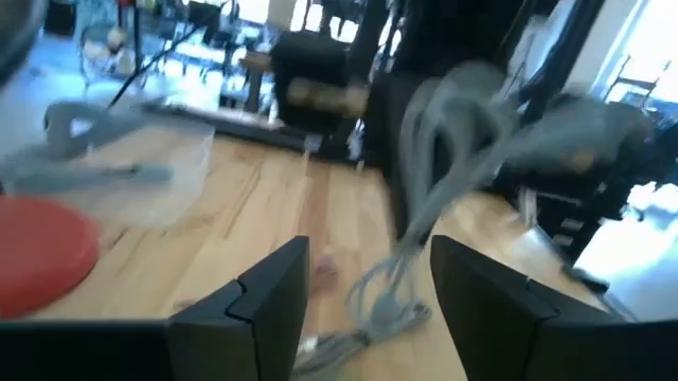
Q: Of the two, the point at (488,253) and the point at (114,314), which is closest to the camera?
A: point at (114,314)
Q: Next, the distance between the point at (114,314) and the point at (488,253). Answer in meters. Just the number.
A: 0.452
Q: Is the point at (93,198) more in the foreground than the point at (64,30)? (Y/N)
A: Y
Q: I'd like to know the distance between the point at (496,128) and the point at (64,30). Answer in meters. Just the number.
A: 5.251
